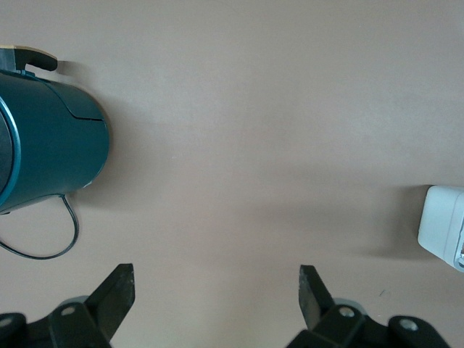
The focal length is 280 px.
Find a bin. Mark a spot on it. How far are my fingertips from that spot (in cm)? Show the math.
Where the fingertips would meet: pixel (216, 283), depth ≈ 16.4 cm
Bin: pixel (444, 227), depth ≈ 54.4 cm
Ahead = object depth - fingertip depth = 54.4 - 16.4 = 38.0 cm
Right of the fingertips ≈ 42.0 cm
Down from the fingertips ≈ 3.6 cm
Straight-line distance = sqrt(ahead^2 + right^2 + down^2) = sqrt(38.0^2 + 42.0^2 + 3.6^2) = 56.8 cm
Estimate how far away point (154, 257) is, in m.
0.644
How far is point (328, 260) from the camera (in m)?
0.639
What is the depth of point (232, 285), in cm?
65.2
